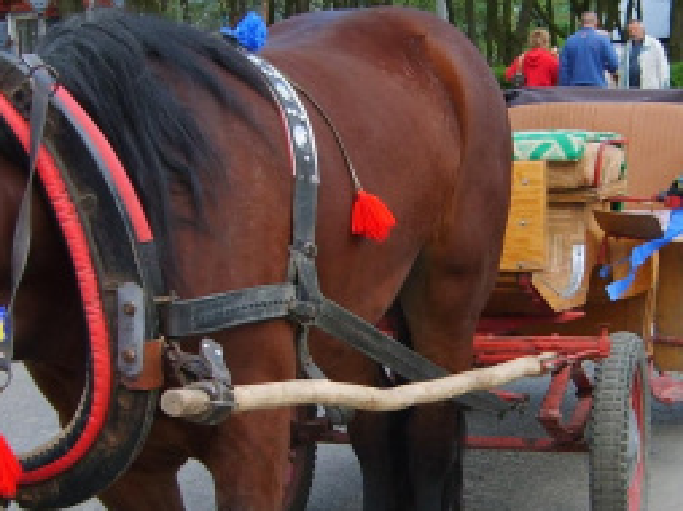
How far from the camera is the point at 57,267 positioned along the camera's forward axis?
3.26 m

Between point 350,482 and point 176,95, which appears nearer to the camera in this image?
point 176,95

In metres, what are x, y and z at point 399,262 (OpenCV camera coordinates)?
(0.16, 0.02, 4.41)

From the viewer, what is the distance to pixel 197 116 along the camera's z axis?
352 centimetres

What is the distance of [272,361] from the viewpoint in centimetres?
353

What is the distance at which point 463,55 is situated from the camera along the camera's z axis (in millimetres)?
4991

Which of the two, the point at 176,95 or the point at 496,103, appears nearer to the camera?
the point at 176,95

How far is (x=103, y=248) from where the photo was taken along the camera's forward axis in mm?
3176

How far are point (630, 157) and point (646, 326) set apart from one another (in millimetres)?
1149

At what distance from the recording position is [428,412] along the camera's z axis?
193 inches

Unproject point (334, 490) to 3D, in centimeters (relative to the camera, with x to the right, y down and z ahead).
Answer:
(-3, 102, 686)

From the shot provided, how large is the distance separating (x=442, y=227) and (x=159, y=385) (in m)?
1.72

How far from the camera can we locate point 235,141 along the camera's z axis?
141 inches

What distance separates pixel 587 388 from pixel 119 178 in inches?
140

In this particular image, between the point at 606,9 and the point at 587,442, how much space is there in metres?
25.3

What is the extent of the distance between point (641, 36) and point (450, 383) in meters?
18.3

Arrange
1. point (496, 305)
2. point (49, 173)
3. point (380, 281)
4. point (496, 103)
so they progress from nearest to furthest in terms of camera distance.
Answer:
point (49, 173) < point (380, 281) < point (496, 103) < point (496, 305)

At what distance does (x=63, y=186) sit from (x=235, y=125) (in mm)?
585

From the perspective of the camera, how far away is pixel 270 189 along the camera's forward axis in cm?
362

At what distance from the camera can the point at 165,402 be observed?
3.12 m

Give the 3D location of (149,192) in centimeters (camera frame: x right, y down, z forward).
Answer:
(-39, -13, 332)

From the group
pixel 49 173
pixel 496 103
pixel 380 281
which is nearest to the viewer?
pixel 49 173

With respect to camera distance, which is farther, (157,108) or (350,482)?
(350,482)
